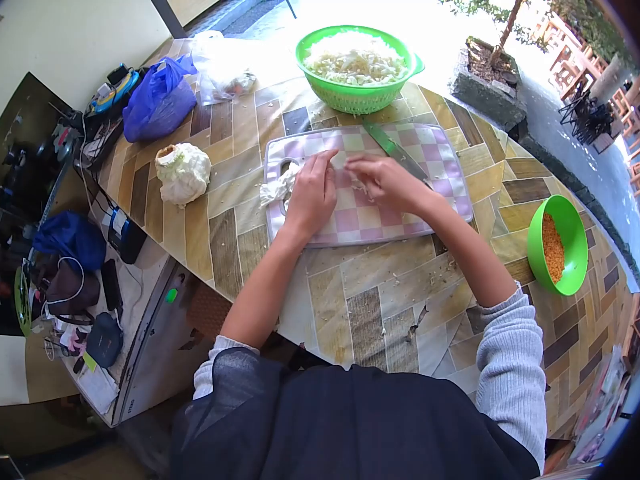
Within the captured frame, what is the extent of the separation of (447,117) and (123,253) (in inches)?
36.14

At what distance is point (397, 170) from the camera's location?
12.72 inches

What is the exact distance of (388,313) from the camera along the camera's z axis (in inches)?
14.42

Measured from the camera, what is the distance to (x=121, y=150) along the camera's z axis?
474mm

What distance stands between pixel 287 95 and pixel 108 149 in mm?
548

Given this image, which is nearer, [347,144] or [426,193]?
[426,193]

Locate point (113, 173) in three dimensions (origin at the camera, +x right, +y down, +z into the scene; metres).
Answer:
(-0.542, -0.176, 0.462)

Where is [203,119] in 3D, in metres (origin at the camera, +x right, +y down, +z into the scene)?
(-0.263, -0.277, 0.469)

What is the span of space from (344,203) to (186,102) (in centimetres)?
43.9

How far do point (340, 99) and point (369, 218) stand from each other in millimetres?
212

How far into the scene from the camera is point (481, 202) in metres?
0.397

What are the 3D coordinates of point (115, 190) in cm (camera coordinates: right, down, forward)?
(-50.9, -12.3, 45.0)

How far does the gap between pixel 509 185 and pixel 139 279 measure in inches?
39.61

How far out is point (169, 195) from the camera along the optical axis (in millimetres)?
376

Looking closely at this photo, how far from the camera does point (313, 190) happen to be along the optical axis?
342 millimetres

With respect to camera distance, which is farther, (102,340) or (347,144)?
(102,340)

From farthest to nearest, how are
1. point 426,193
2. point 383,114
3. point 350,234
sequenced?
point 383,114, point 350,234, point 426,193

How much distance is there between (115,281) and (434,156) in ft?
3.086

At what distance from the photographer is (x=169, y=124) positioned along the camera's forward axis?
0.441 metres

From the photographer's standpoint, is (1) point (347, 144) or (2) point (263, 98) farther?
(2) point (263, 98)

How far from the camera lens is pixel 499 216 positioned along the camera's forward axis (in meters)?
0.391

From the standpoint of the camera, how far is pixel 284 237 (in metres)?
0.346

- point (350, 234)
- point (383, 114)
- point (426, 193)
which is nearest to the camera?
point (426, 193)
